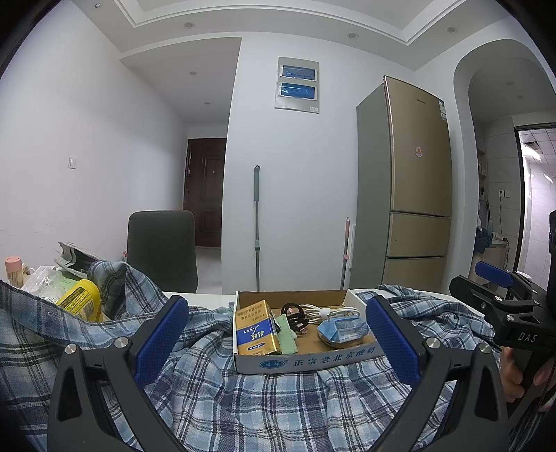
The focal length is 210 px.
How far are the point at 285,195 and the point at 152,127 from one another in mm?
2261

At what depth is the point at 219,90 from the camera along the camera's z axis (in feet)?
7.717

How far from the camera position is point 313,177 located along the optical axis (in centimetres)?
144.7

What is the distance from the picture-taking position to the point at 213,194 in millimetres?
3943

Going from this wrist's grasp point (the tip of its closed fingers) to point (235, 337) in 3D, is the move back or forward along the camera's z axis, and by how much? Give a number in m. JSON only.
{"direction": "forward", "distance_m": 0.128}

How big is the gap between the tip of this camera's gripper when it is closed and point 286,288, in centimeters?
145.4

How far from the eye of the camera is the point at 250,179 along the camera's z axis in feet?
4.640

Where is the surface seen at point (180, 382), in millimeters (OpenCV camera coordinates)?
(-119, 181, 195)

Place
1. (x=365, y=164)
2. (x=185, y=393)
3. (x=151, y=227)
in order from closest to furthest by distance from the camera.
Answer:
(x=185, y=393) < (x=151, y=227) < (x=365, y=164)

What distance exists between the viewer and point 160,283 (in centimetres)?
98.0

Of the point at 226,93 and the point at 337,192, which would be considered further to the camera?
the point at 226,93

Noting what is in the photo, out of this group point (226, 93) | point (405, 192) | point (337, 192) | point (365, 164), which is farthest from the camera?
point (226, 93)

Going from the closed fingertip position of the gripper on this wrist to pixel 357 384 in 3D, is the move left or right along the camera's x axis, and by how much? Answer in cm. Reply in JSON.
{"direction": "right", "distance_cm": 10.7}

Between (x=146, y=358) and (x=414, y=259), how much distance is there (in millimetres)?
1311

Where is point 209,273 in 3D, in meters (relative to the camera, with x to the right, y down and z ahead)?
(-0.954, 0.537, 2.841)

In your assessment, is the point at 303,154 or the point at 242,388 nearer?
the point at 242,388

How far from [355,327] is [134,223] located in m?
0.973

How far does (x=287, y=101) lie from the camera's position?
52.99 inches

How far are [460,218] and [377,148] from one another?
84.9 centimetres

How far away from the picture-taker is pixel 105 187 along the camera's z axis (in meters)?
1.534

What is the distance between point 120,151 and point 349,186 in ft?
7.418

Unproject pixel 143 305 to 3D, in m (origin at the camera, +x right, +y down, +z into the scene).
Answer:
(-0.193, 0.101, 0.250)

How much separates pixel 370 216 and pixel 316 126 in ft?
2.469

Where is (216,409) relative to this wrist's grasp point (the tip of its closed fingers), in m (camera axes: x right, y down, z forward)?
(-0.065, 0.152, 0.033)

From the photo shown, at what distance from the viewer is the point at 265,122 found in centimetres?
136.4

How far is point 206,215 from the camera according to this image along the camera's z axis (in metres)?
3.990

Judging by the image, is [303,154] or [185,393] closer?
[185,393]
